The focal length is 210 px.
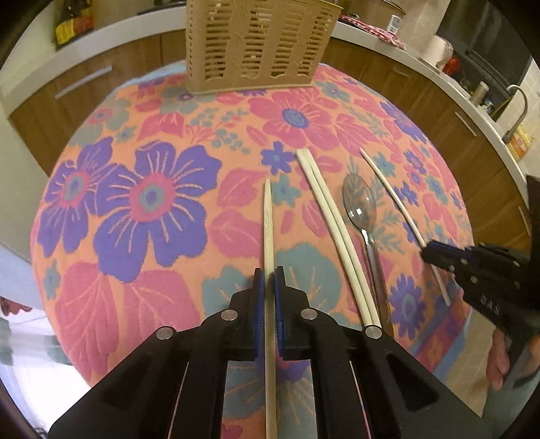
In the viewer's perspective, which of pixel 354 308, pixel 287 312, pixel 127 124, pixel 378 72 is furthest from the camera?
pixel 378 72

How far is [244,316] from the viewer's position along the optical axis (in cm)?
7.7

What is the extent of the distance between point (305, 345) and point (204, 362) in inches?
1.40

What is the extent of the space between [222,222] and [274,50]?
21.4cm

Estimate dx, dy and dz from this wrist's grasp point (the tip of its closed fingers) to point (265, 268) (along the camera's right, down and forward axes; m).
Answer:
(-0.003, -0.006, 0.000)

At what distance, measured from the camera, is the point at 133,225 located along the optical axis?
0.415 ft

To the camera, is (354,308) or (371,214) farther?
(371,214)

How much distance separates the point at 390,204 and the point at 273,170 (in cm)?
12.2

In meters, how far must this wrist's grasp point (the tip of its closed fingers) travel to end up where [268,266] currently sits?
0.007

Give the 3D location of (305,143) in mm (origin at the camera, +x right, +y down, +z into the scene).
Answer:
(36, -80, 195)

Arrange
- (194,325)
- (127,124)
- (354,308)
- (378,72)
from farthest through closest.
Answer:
1. (378,72)
2. (127,124)
3. (354,308)
4. (194,325)

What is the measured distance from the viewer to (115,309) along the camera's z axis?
0.099 m

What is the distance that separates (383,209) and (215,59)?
0.240 meters

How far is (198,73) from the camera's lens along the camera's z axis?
180mm

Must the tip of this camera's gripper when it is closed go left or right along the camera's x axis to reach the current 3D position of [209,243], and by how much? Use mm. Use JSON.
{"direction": "left", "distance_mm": 40}

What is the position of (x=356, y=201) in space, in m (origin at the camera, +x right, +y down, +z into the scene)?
(0.077, -0.020, 0.174)

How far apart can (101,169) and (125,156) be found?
0.027 meters

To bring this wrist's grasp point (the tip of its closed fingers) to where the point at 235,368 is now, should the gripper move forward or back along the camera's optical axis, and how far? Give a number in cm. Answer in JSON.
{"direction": "back", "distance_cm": 2.9}

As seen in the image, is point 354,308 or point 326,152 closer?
point 354,308

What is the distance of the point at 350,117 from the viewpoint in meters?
0.243

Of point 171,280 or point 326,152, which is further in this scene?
point 326,152

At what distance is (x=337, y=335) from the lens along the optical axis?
6.3 cm

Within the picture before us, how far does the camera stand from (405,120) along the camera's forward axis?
29.9 cm

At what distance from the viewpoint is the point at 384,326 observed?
0.419ft

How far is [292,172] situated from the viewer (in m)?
0.174

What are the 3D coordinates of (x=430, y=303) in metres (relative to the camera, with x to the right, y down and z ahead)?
(0.154, 0.076, 0.144)

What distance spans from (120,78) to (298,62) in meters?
0.349
